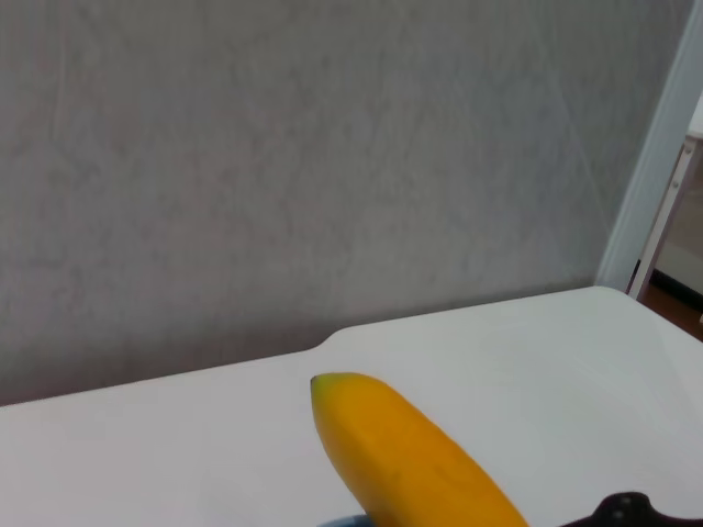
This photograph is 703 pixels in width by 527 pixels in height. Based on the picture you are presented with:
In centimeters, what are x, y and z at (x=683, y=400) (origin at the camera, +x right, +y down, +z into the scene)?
(30.4, 12.0, 60.6)

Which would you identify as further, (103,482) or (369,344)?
(369,344)

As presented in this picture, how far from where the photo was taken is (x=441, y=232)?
654 millimetres

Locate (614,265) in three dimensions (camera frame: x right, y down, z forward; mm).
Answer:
(317, -1, 792)

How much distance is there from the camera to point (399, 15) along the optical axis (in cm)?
52.4

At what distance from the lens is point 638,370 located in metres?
0.641

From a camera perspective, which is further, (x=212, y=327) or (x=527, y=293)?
(x=527, y=293)

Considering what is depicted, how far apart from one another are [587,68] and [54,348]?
1.745 feet

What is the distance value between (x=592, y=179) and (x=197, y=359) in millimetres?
442

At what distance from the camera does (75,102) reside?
1.506 feet

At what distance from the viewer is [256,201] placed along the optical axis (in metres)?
0.554

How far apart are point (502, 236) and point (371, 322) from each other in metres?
0.162

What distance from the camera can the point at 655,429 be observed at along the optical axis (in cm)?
56.0

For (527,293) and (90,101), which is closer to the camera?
(90,101)

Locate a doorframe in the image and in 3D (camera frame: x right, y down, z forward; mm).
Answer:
(659,166), at (344, -109, 737)

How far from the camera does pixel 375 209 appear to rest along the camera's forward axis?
0.607 m

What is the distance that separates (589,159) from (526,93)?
0.407 feet

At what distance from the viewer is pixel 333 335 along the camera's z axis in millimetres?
637
